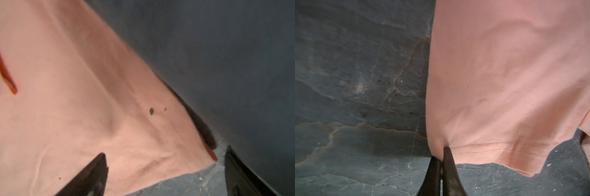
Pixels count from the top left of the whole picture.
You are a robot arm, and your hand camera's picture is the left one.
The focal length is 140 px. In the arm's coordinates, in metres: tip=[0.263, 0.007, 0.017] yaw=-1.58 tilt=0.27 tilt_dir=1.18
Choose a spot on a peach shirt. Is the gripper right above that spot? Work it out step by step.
Peach shirt: pixel (61, 106)
Spot straight below the gripper: (168, 150)
Gap right in the image ≈ -0.084 m
Gap up in the image ≈ 0.023 m
Image right, in the arm's axes = (cos(yaw), sin(yaw)) = (cos(-1.58), sin(-1.58)) = (-0.009, -1.000)
Image up, in the arm's axes = (-sin(yaw), cos(yaw)) = (1.000, -0.009)
Move = gap right · image right + gap up · image up = -0.084 · (-0.009, -1.000) + 0.023 · (1.000, -0.009) = (0.024, 0.084) m
Goal = tip + move = (0.263, 0.007) + (0.024, 0.084) = (0.287, 0.091) m
Distance to move = √(0.024² + 0.084²) = 0.087 m
Lined up (within 0.02 m)? 0.087 ≥ 0.02, so no
